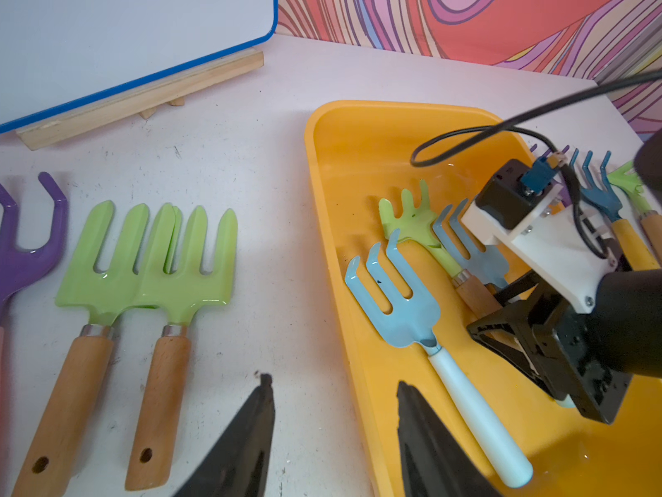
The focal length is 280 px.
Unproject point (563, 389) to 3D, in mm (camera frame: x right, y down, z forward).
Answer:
(151, 86, 180)

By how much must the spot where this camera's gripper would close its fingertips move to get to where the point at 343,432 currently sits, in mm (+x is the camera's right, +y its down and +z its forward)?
(9, 82, 117)

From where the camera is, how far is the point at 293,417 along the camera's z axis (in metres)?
0.210

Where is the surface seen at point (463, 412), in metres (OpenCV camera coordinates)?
(0.109, 0.126, 0.228)

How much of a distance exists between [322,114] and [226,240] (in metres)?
0.134

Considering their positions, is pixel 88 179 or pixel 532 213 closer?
pixel 532 213

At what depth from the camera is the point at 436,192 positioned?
0.335 meters

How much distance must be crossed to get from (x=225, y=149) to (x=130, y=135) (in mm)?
89

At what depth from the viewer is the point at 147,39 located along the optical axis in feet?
0.769

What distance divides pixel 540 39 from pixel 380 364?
643 millimetres

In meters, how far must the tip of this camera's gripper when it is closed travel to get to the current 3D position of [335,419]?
0.140

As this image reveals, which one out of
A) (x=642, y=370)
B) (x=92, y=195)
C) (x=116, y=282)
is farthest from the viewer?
(x=92, y=195)

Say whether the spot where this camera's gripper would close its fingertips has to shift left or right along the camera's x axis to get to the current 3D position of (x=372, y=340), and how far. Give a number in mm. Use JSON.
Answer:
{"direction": "right", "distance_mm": 36}

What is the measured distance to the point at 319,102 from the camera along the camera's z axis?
359 mm

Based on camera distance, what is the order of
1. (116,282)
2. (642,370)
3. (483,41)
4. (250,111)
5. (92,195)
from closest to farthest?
(642,370)
(116,282)
(92,195)
(250,111)
(483,41)

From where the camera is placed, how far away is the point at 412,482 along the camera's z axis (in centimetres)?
8.0

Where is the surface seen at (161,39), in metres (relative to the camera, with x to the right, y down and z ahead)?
(-0.148, -0.171, 0.241)

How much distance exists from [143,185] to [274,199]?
11.8 centimetres

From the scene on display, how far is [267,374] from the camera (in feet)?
0.714

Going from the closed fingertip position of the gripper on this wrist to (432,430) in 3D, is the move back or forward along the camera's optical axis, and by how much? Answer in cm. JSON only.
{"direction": "back", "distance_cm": 2.4}

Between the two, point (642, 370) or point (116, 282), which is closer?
point (642, 370)

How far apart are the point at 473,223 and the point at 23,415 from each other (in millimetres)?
325

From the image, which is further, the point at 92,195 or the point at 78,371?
the point at 92,195

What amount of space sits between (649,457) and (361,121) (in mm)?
352

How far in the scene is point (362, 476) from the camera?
0.204 m

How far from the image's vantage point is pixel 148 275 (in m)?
0.219

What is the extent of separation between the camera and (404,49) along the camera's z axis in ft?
1.580
